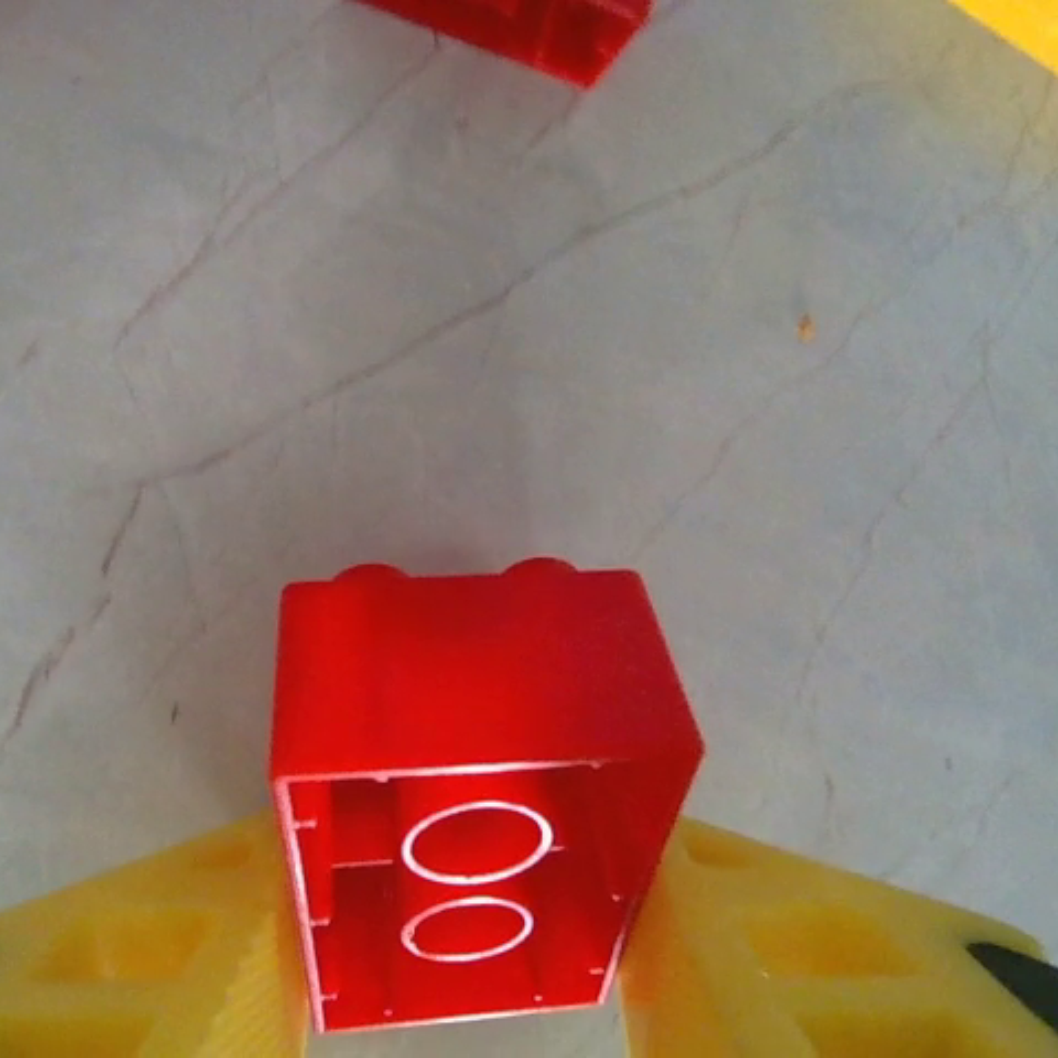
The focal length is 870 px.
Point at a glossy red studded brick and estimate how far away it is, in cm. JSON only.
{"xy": [488, 743], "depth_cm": 6.3}
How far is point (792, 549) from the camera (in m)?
0.109
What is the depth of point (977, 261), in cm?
11.5
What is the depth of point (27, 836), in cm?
8.9
